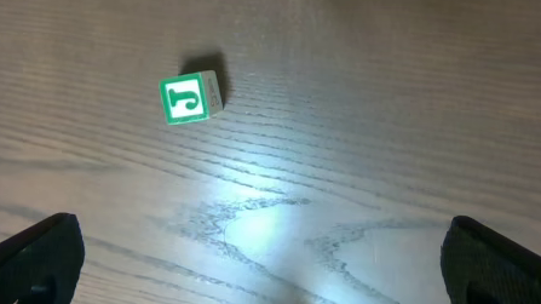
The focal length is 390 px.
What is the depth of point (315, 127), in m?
0.27
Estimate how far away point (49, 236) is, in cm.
8.2
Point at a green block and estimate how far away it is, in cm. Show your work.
Pixel: (191, 102)
Edges: (164, 103), (220, 92)
Size in the image = sqrt((220 - 164)^2 + (103 - 92)^2) = 57 px
Actual size ≈ 3.8 cm
Distance from the camera = focal length * actual size / size in the image = 390 * 3.8 / 57 = 26.0 cm
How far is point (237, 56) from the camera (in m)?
0.27
